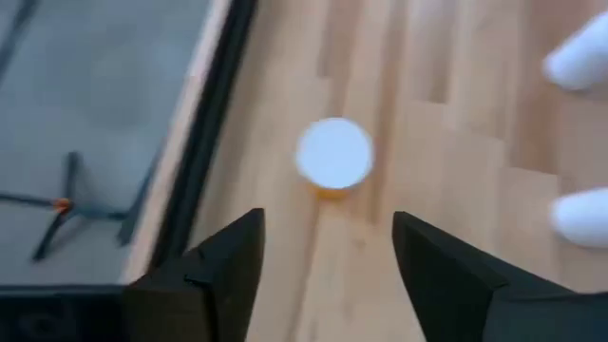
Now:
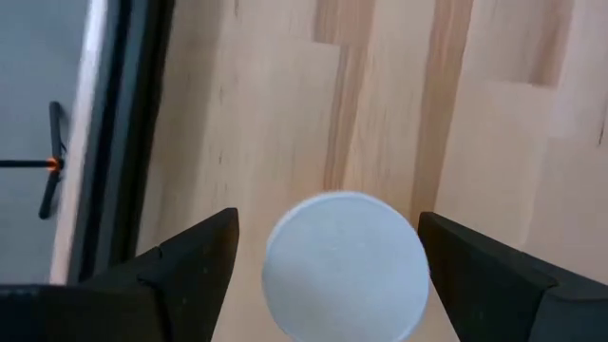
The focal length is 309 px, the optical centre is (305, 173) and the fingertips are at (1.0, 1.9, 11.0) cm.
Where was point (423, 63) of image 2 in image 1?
[377, 92]
